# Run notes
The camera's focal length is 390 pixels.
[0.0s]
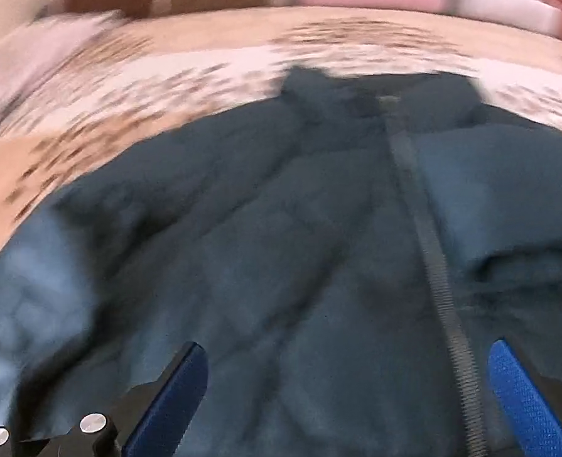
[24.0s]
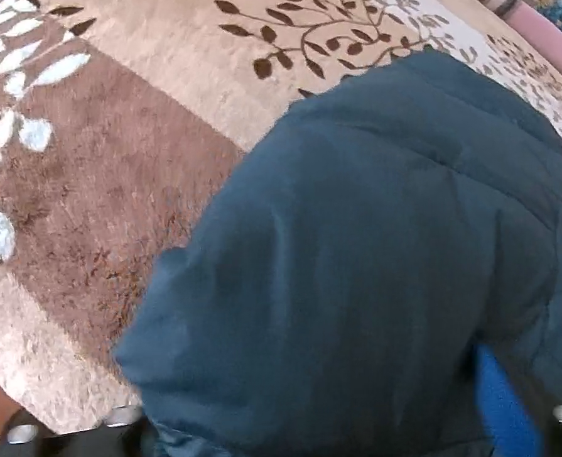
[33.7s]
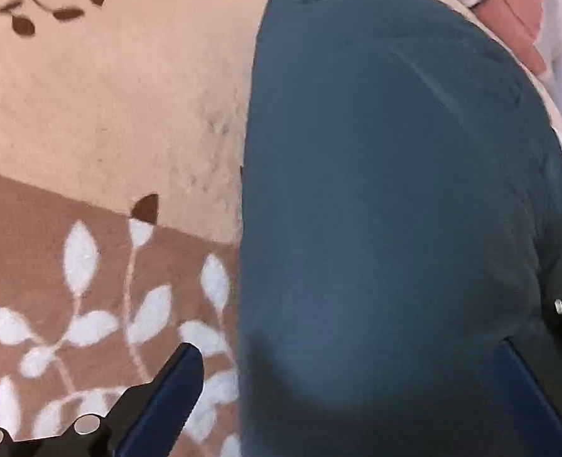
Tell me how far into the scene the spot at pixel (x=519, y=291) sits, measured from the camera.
Approx. 5.3 inches
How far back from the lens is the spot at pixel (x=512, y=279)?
Approx. 5.3 inches
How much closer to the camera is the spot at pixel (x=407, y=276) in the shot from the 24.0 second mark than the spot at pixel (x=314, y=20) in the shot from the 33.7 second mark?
3.1 inches
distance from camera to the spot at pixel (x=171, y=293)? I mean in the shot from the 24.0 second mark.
Approx. 3.5 inches
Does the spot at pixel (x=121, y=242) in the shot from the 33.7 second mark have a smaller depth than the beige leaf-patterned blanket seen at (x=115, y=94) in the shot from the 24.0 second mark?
Yes
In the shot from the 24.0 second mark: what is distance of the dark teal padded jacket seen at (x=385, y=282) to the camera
Approx. 3.9 inches
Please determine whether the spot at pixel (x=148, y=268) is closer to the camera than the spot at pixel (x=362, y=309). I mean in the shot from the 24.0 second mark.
No
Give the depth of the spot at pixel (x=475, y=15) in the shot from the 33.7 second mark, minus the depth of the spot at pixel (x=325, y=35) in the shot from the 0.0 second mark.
7.5 inches
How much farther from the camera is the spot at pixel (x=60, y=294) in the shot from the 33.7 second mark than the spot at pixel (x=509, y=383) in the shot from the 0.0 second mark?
2.8 inches
